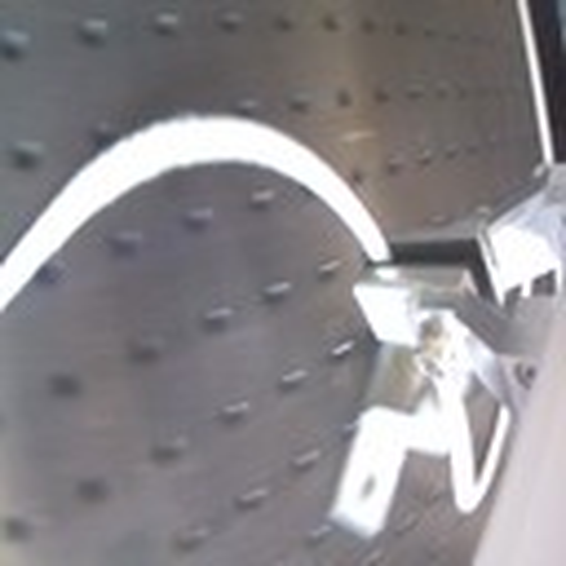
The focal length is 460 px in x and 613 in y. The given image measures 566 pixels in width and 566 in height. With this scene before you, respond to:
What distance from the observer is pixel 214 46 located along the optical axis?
151 mm

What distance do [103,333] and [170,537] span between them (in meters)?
0.054

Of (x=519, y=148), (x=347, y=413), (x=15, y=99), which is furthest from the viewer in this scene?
(x=519, y=148)

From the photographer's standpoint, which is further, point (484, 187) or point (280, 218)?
point (484, 187)

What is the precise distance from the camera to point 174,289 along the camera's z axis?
0.142m

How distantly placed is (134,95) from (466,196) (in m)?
0.181

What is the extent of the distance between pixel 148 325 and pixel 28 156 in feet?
0.168

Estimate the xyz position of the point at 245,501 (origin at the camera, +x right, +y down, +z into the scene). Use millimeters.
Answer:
(-12, 58, 155)

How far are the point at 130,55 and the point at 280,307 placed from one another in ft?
0.270

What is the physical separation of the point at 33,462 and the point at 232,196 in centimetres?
8.9

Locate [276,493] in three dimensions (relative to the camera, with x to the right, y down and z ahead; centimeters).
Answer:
(-0.1, 5.8, 16.3)

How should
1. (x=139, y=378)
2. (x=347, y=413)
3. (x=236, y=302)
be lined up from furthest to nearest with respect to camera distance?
(x=347, y=413) → (x=236, y=302) → (x=139, y=378)

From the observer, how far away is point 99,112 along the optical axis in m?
0.128

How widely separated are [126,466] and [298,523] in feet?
0.233

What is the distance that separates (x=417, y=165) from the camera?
213 mm

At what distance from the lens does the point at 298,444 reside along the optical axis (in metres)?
0.169

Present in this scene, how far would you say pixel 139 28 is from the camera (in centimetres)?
13.5

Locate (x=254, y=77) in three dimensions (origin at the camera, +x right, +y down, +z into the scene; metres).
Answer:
(-0.009, -0.055, 0.160)

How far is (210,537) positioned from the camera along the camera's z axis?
147mm

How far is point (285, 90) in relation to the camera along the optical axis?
16.8 centimetres

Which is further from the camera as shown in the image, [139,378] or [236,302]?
[236,302]

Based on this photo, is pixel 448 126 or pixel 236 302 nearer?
pixel 236 302

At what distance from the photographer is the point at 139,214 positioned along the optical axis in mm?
135
